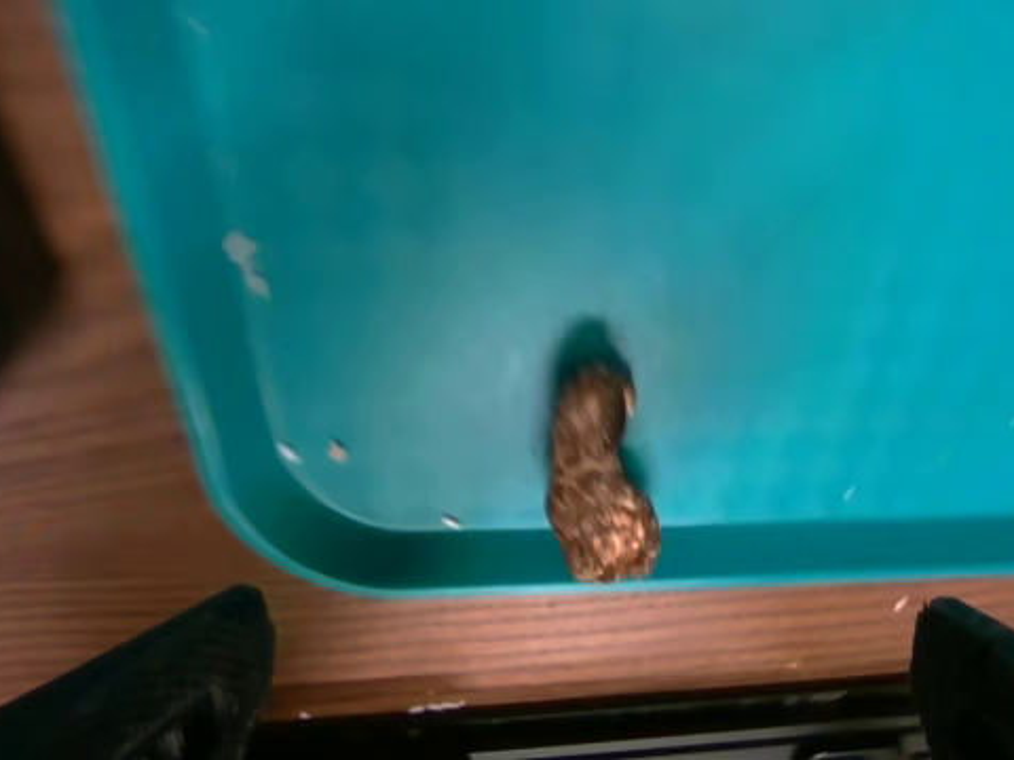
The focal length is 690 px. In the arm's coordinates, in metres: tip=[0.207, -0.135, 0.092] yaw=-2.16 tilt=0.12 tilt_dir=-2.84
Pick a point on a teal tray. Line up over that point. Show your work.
Teal tray: pixel (831, 188)
Where the gripper would land: (557, 317)
Error right in the picture ≈ 0.068 m
Error up in the picture ≈ 0.033 m
Picture right, in the arm's axes = (cos(yaw), sin(yaw)) = (cos(-2.16), sin(-2.16)) = (-0.556, -0.831)
Picture up, in the arm's axes = (-sin(yaw), cos(yaw)) = (0.831, -0.556)
Move = error right × picture right + error up × picture up = 0.068 × (-0.556, -0.831) + 0.033 × (0.831, -0.556) = (-0.010, -0.075) m
Goal = tip + move = (0.207, -0.135) + (-0.010, -0.075) = (0.197, -0.210) m
Distance to move = √((-0.010)² + (-0.075)²) = 0.076 m
Already lined up (within 0.02 m)? 0.076 ≥ 0.02, so no
